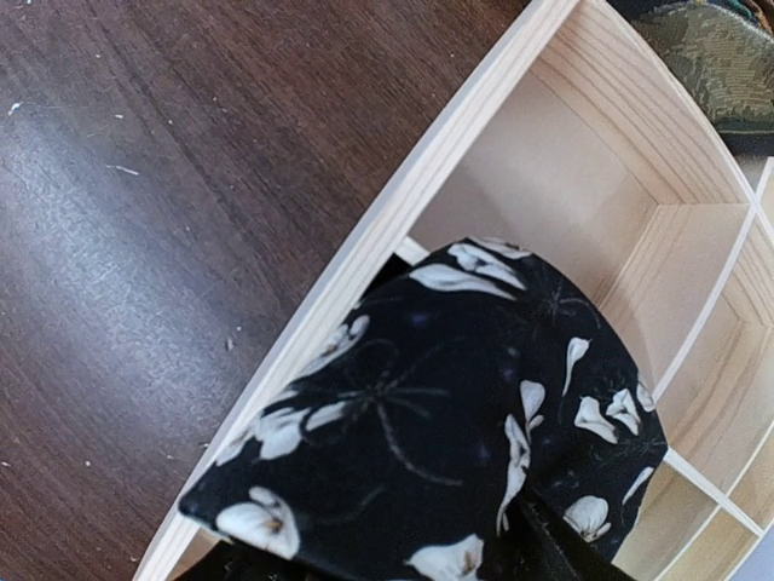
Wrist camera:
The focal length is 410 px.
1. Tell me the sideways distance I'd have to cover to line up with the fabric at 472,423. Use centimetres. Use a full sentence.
The side offset from the fingertips to the fabric at 472,423 works out to 1.0 cm right.
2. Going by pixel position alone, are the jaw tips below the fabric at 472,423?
Yes.
